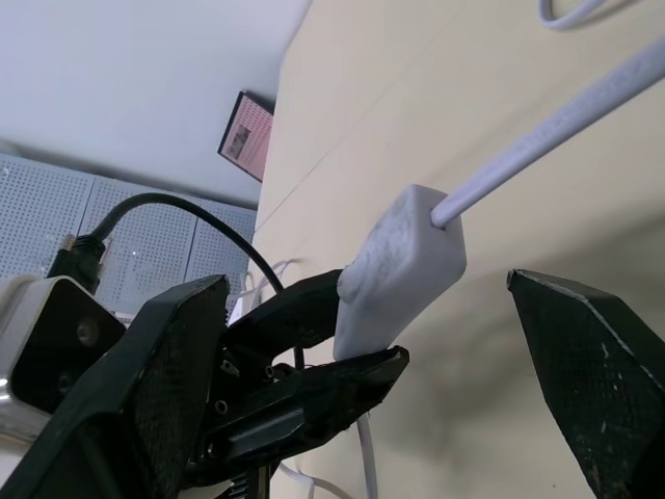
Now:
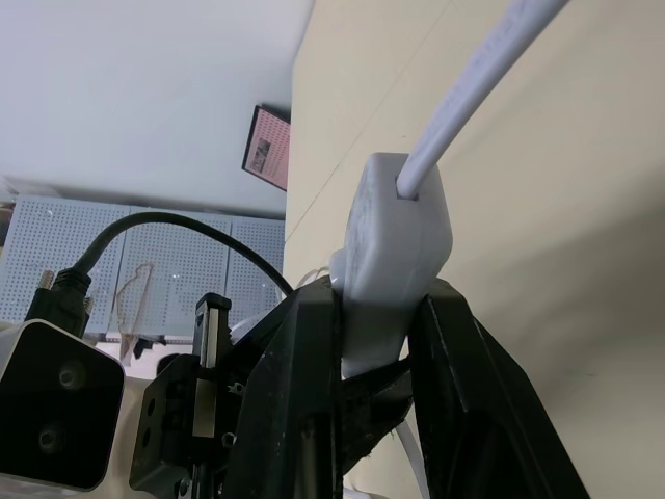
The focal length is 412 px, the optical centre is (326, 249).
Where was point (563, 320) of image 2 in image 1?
[512, 331]
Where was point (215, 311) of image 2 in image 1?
moved
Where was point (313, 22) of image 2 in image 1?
[308, 20]
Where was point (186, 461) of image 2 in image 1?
moved
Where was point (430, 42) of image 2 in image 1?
[422, 62]
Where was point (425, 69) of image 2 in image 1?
[414, 86]
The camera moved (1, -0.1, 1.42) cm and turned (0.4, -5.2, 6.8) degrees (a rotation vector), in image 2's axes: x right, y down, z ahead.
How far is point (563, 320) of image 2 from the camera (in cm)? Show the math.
Match in image 1: (512, 331)
Lens distortion: small
With the camera's turn undone = (512, 331) rotated by (-0.4, 5.2, -6.8) degrees = (568, 312)
Shift in y = 312 − 320 = -8 px, too small to triangulate
Depth by eye ≈ 15.9 cm
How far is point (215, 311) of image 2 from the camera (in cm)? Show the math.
Match in image 1: it moved, so can't triangulate
Depth by eye ≈ 16.3 cm
